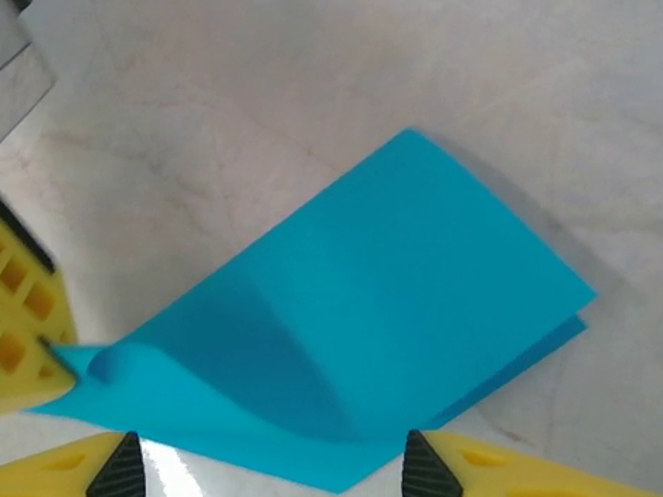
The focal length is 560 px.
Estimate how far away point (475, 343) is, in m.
0.181
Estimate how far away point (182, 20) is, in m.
0.271
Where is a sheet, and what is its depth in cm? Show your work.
Position in the image: (384, 292)
Edge pixels: (249, 248), (382, 465)
Size in the image = sqrt((382 - 249)^2 + (465 - 248)^2) = 255 px
True size ≈ 9.3 cm
Depth = focal length * true size / size in the image = 560 * 9.3 / 255 = 20.4 cm
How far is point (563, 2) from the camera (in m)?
0.208
